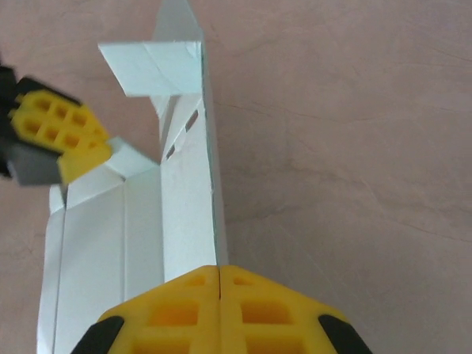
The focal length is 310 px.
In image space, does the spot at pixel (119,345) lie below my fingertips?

yes

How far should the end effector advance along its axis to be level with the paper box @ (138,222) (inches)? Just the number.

5.6

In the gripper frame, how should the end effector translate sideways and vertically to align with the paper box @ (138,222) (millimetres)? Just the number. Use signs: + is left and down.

(+66, +84)

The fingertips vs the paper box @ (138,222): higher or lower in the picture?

lower

